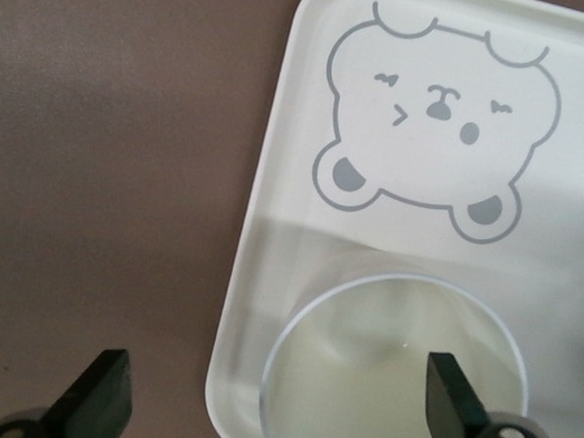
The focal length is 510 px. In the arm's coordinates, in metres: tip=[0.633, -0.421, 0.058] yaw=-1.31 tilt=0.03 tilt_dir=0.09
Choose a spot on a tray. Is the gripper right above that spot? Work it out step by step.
Tray: at (515, 143)
Where the gripper would land: (278, 379)
Error right in the image ~ 0.102 m
Error up in the image ~ 0.077 m
Image right, in the arm's axes = (cos(yaw), sin(yaw)) = (cos(-1.31), sin(-1.31)) = (0.258, -0.966)
Image up, in the arm's axes = (-sin(yaw), cos(yaw)) = (0.966, 0.258)
Move = error right * image right + error up * image up = 0.102 * (0.258, -0.966) + 0.077 * (0.966, 0.258) = (0.101, -0.079) m
Goal = tip + move = (0.633, -0.421) + (0.101, -0.079) = (0.734, -0.500) m
Distance to move = sqrt(0.101**2 + (-0.079)**2) = 0.128 m
Lined up (within 0.02 m)? 0.128 >= 0.02, so no
